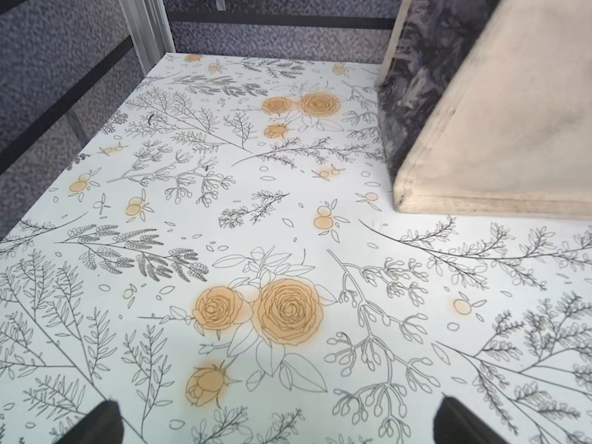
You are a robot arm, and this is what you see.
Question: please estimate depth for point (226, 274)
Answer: 0.200 meters

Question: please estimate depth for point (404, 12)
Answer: 0.279 meters

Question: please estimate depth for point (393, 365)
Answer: 0.168 meters

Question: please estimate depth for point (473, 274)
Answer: 0.202 meters

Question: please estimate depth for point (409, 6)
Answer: 0.273 meters

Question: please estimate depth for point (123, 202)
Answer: 0.239 meters

